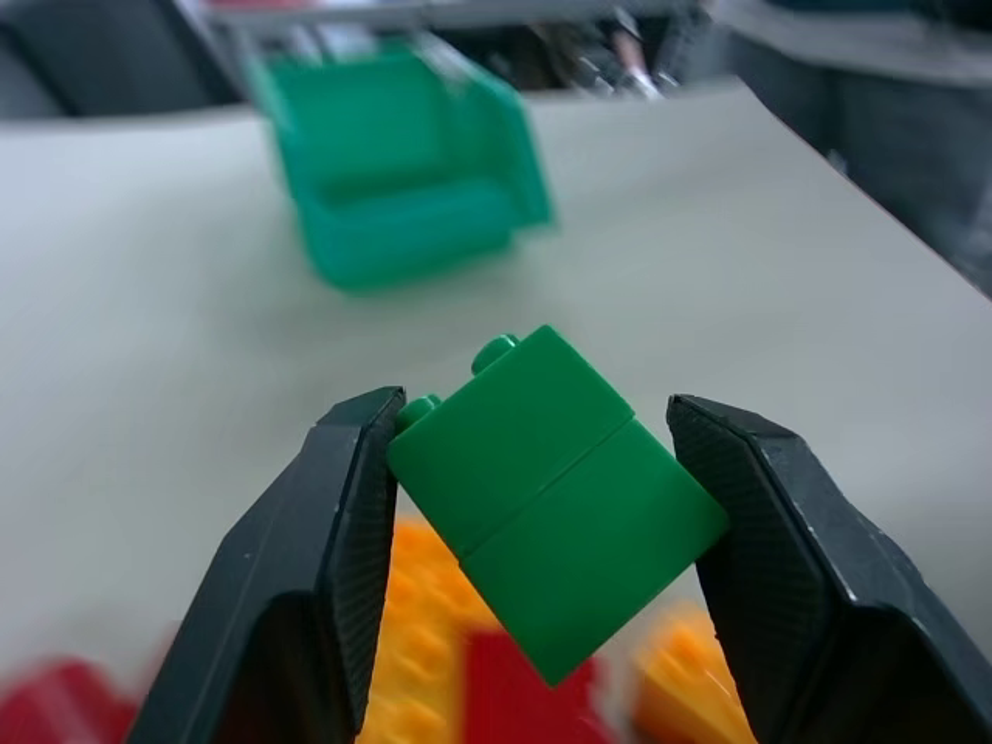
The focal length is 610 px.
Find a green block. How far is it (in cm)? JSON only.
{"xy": [569, 518], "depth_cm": 8.2}
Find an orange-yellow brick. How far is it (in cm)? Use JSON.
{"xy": [431, 696], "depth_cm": 13.3}
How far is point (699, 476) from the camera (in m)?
0.090
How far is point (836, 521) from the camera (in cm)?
6.4
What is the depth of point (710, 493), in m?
0.086
